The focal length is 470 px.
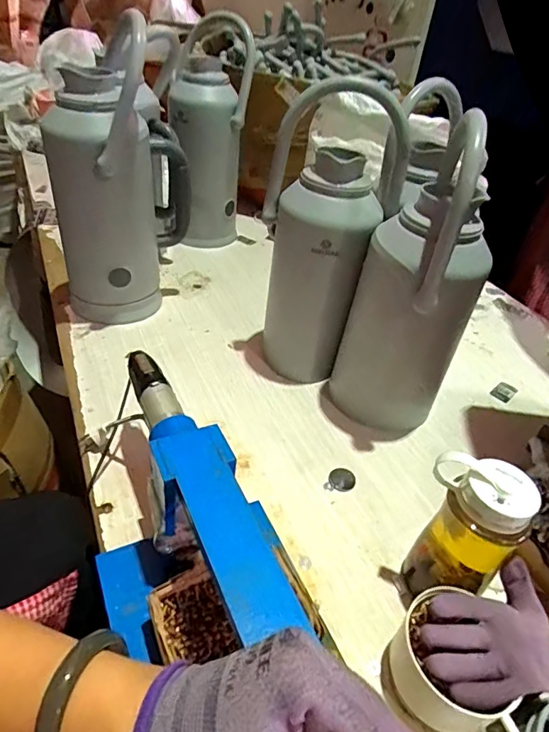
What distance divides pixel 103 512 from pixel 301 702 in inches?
16.92

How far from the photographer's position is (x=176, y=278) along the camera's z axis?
1.009 m

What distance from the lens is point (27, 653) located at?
0.270 metres

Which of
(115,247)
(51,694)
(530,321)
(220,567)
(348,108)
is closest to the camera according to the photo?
(51,694)

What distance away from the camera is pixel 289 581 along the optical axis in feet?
1.551

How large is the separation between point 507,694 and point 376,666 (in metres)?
0.125

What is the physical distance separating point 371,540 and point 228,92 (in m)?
0.864

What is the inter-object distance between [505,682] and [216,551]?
0.278 metres

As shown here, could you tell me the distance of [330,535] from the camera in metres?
0.593

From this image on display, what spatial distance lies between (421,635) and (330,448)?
0.301 meters

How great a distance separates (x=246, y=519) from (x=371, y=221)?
0.426m

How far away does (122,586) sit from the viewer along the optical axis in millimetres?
502

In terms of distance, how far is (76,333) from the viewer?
83.8 cm

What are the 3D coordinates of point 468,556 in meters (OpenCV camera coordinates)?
(0.202, 0.198, 0.493)

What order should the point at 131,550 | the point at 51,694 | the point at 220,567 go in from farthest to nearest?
the point at 131,550 → the point at 220,567 → the point at 51,694

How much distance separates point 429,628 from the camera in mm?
440

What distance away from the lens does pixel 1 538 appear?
484 millimetres

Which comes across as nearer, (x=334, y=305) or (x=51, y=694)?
(x=51, y=694)

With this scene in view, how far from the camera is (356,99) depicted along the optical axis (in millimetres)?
902

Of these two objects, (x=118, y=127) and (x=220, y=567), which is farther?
(x=118, y=127)

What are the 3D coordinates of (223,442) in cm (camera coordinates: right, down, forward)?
(-5.0, 7.5, 46.0)

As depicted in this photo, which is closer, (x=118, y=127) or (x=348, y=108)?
(x=118, y=127)

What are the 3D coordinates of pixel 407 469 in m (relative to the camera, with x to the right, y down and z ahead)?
(0.195, 0.151, 0.692)
